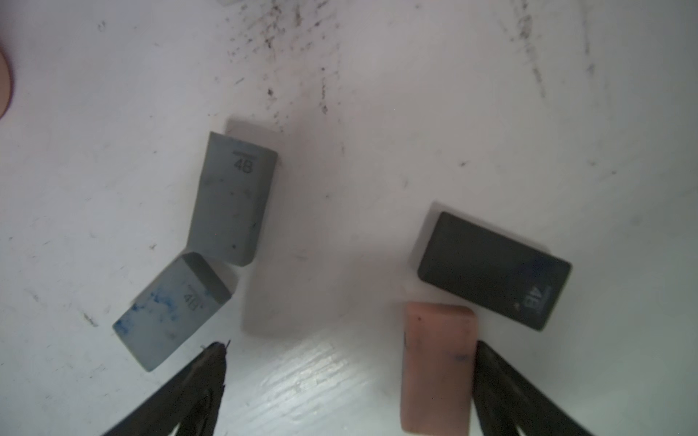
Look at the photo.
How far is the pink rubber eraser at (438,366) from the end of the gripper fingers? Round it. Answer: 3 centimetres
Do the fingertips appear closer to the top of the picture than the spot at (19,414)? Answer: yes
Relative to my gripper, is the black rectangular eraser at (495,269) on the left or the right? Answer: right
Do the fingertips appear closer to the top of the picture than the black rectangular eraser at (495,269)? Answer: no
